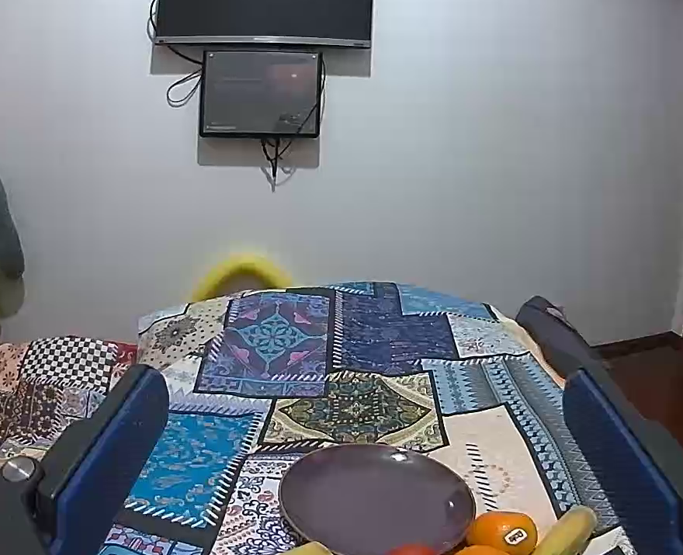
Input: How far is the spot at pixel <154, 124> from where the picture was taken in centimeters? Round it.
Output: 148 centimetres
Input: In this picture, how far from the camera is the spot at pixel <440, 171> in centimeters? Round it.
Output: 168 centimetres
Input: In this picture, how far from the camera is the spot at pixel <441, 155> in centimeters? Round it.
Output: 166 centimetres
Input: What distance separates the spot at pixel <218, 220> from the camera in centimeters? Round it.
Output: 161 centimetres
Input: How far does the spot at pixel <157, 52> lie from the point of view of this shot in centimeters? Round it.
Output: 142 centimetres
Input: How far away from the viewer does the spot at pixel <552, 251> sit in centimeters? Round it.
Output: 185 centimetres
